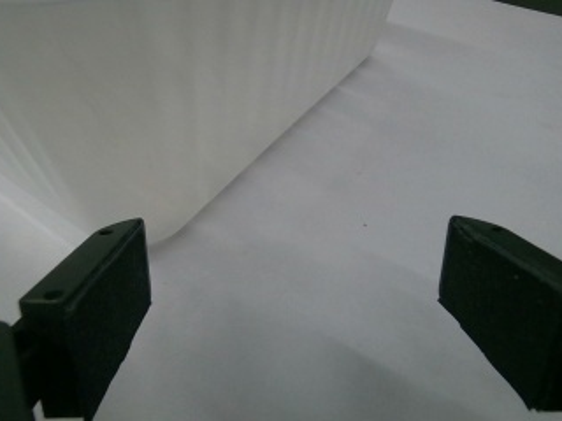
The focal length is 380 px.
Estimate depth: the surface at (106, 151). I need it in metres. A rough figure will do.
About 0.10m
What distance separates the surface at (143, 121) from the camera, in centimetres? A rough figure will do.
About 10cm
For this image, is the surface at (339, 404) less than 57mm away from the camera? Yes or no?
No
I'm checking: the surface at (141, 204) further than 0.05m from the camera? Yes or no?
Yes
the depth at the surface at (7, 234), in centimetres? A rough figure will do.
About 14cm
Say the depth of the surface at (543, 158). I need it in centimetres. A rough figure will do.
About 20cm
